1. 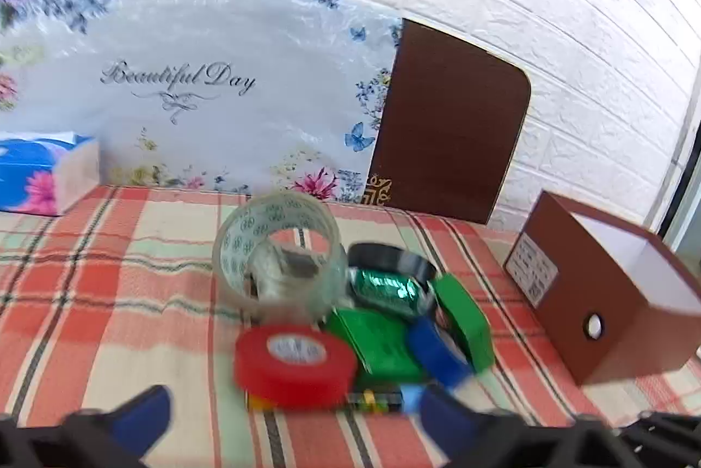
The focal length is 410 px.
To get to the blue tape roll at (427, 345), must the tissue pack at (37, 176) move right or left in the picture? right
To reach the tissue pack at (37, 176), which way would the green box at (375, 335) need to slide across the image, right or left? left
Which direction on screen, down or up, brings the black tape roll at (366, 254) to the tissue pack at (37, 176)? up
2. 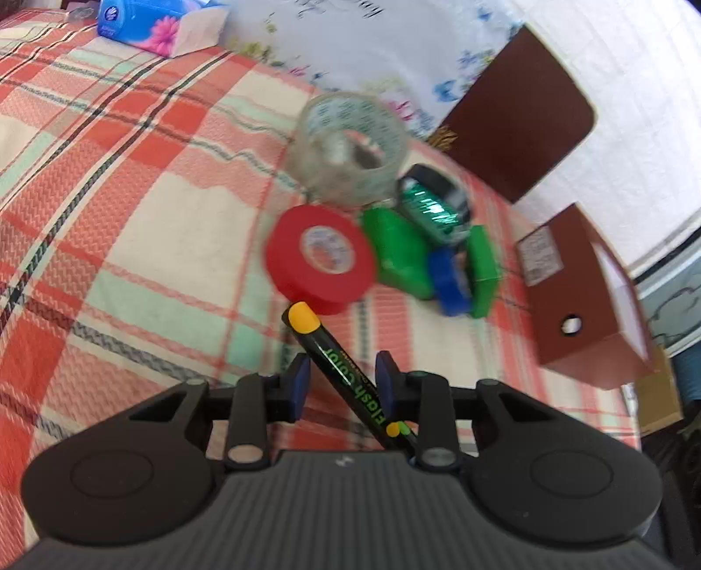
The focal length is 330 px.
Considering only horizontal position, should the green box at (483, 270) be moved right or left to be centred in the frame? left
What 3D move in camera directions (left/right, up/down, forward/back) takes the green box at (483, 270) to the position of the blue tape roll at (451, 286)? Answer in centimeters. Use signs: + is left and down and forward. 3.0, 1.2, -0.7
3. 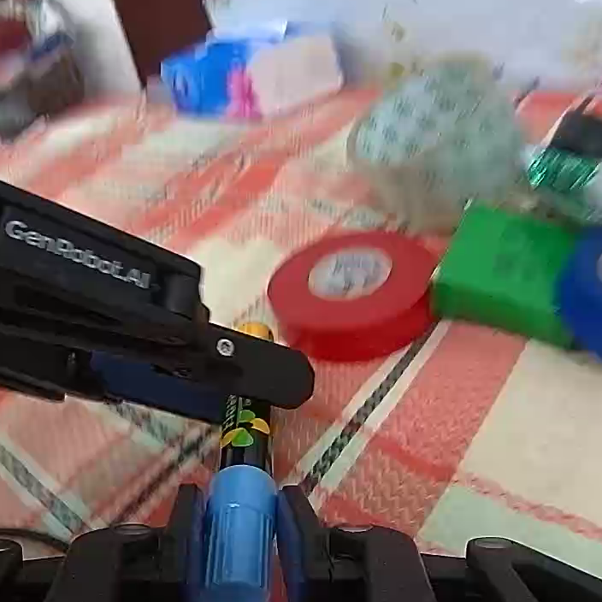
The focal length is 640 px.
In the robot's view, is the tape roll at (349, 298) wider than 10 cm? No.
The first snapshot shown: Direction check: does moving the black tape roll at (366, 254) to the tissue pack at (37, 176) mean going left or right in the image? left
